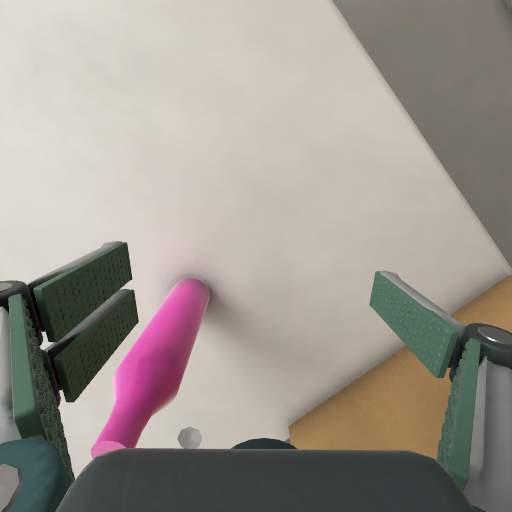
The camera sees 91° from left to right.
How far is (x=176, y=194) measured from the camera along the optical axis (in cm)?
28.9

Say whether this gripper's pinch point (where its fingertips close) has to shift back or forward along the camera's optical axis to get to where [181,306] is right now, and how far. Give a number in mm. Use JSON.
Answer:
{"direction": "forward", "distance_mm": 78}

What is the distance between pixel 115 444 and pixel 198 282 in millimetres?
187

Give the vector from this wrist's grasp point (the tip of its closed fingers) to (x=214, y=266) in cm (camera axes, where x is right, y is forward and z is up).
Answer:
(-5.1, 14.3, 0.8)

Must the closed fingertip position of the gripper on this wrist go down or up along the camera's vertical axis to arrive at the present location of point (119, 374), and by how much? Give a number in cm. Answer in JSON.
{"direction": "down", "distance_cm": 6.2}

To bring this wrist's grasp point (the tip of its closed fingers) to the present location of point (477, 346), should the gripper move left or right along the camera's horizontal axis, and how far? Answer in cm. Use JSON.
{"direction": "right", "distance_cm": 8.8}

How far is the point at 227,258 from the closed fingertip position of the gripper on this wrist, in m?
0.145

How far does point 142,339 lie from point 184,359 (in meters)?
0.037

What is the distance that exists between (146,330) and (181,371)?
0.049m

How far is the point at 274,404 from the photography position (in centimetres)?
39.1

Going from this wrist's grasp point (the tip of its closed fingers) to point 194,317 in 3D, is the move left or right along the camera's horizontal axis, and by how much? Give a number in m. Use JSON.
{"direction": "left", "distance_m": 0.060}

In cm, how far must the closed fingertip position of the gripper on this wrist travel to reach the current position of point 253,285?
15.3

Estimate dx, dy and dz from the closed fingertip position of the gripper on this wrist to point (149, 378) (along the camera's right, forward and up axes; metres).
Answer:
(-0.071, -0.002, -0.063)

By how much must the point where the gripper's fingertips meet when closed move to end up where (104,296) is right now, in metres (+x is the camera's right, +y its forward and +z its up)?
(-0.083, -0.034, -0.002)

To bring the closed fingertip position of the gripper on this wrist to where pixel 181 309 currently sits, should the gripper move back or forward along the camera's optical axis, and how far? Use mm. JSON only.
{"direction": "forward", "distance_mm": 74}

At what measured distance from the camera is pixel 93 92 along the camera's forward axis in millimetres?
256

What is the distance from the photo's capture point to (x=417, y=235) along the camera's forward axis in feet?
1.009

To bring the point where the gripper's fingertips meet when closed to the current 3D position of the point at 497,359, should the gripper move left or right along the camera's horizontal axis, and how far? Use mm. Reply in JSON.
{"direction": "right", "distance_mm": 95}

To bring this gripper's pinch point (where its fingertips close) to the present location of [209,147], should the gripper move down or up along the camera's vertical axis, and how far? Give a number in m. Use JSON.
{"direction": "up", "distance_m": 0.139}

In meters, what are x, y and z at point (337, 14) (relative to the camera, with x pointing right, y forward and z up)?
(0.077, 0.239, 0.229)
